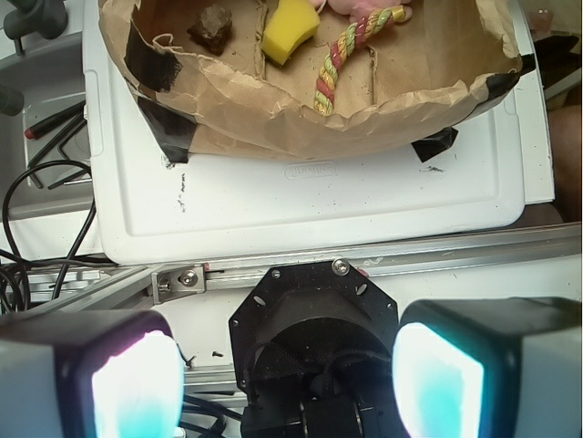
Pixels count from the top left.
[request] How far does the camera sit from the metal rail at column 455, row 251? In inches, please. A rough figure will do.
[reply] Relative to the camera, the metal rail at column 455, row 251 sits at a depth of 12 inches.
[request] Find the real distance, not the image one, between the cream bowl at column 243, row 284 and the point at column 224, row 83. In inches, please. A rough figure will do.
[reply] I can't spot any cream bowl.
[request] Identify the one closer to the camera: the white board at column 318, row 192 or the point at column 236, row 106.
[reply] Comparing how far the white board at column 318, row 192 and the point at column 236, row 106 are from the camera, the nearer is the point at column 236, row 106.
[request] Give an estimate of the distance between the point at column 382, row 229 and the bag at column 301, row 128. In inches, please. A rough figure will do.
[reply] The estimated distance from the bag at column 301, row 128 to the point at column 382, row 229 is 7 inches.
